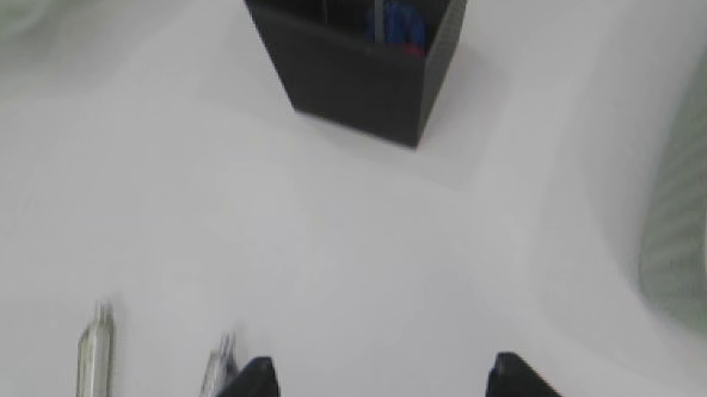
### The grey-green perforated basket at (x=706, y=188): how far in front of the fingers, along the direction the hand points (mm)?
104 mm

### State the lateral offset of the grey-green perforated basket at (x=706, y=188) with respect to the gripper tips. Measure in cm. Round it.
right 12 cm

